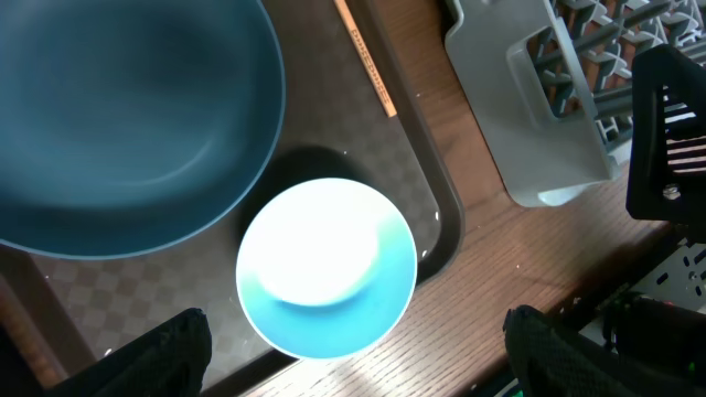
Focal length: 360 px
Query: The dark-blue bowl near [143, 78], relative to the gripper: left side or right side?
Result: Left
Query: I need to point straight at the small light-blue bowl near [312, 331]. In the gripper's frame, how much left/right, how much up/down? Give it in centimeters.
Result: 3.0 cm to the left, then 12.5 cm down
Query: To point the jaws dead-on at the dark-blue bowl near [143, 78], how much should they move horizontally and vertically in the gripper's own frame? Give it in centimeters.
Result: 14.3 cm to the left, then 3.9 cm up
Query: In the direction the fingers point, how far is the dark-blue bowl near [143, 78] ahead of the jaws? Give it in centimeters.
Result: 18.1 cm
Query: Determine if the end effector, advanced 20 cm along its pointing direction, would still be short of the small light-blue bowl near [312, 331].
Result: No
